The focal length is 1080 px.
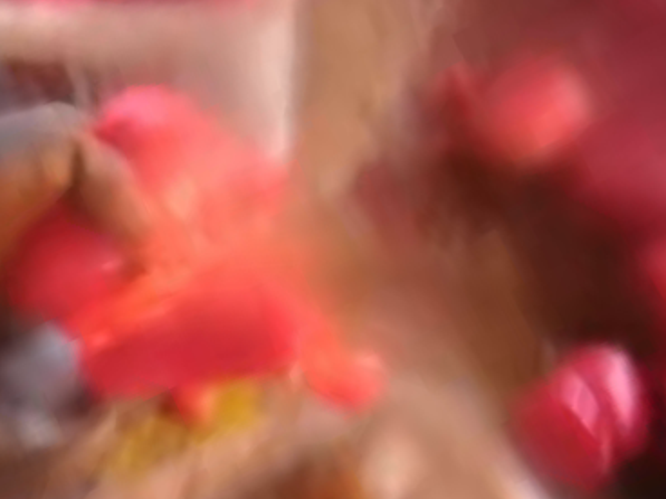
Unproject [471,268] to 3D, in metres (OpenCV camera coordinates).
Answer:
(0.099, 0.014, 0.819)

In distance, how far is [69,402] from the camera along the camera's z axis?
66.7 cm

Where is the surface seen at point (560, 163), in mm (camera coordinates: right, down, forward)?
(152, -59, 770)

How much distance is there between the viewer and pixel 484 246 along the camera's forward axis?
81.1 cm

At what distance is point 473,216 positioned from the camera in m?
0.813

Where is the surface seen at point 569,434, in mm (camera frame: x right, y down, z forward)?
(142, 114, 697)

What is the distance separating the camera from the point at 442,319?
2.732 ft

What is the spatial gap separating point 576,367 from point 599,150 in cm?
15.3

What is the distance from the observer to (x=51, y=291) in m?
0.385

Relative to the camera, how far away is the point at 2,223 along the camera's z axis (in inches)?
14.08

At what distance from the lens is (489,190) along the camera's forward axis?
31.52 inches

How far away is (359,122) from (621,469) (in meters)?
0.297

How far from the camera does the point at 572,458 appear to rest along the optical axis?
0.699m

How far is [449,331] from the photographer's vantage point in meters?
0.830
